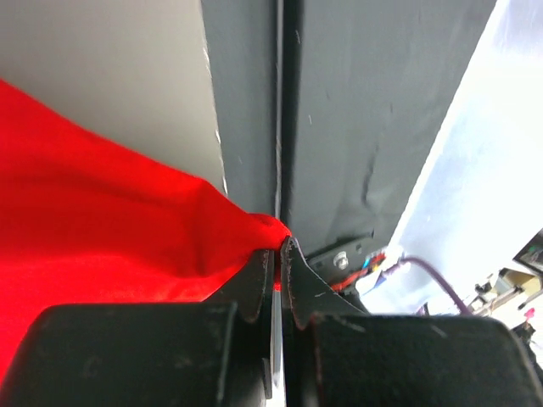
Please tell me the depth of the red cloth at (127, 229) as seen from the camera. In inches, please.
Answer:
6.2 in
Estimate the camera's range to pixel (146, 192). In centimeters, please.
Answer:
15.1 cm
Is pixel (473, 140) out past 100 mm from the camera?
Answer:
Yes
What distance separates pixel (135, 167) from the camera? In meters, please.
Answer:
0.141 m
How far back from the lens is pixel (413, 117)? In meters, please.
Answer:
0.206 m
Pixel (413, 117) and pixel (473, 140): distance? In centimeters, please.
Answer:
10.0 cm
